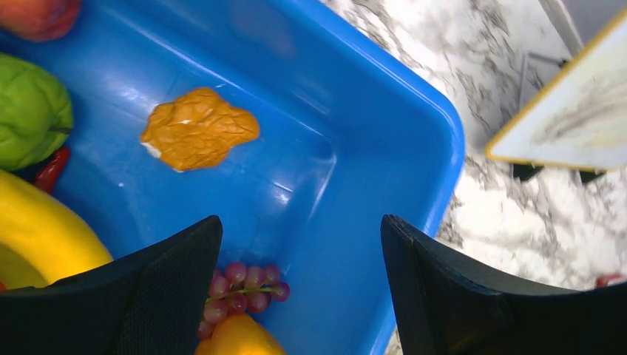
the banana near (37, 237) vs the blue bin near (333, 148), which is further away I'd go with the blue bin.
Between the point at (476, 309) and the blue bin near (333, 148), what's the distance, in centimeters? Around 26.1cm.
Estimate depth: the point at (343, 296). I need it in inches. About 9.6in from the camera.
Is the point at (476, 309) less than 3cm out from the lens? No.
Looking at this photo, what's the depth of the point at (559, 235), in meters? The camera is 0.490m from the point at (559, 235).
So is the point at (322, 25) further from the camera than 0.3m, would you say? No.
